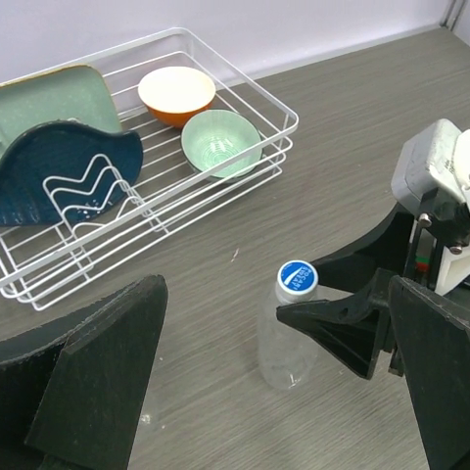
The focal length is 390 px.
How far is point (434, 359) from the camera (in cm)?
10.7
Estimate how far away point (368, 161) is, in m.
0.626
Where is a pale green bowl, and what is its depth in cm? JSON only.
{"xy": [216, 134], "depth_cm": 54.5}
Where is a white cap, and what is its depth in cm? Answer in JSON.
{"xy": [297, 279], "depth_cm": 27.6}
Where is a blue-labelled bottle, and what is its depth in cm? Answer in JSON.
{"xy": [288, 352], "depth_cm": 36.0}
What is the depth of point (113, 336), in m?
0.103
